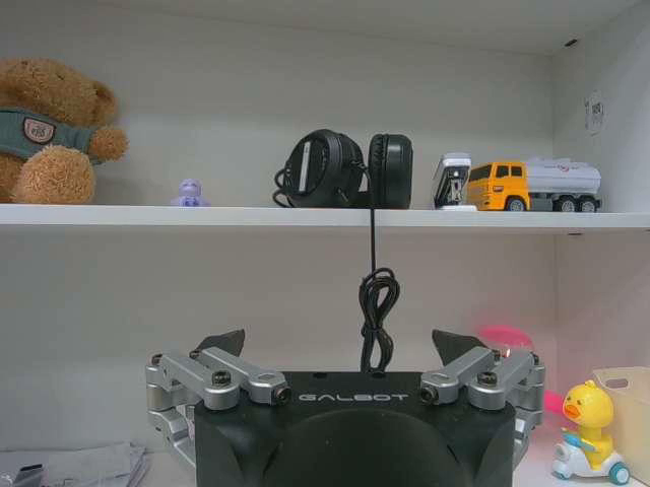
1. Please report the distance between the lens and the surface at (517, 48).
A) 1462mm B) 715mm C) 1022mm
B
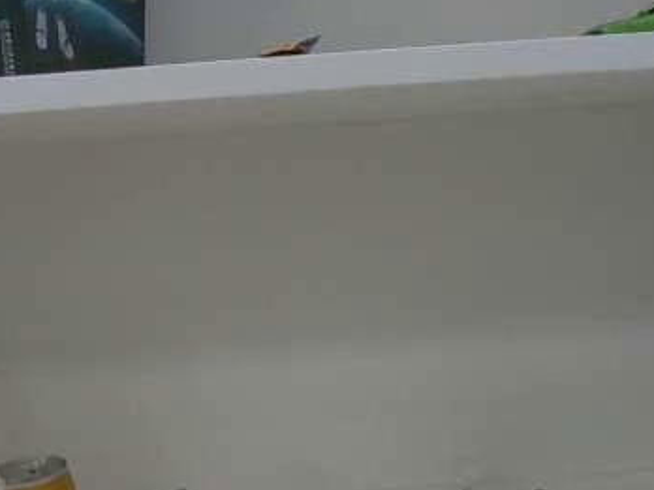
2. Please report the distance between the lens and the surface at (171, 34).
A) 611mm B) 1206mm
A
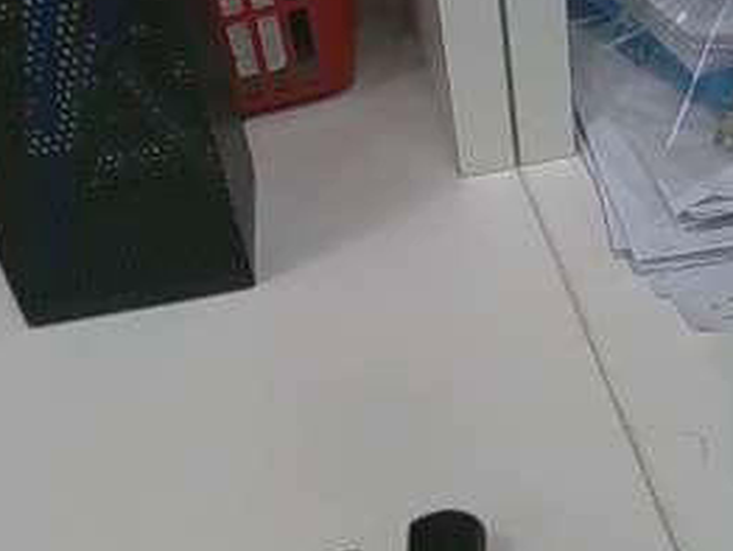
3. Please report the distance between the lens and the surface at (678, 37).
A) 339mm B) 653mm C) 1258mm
A
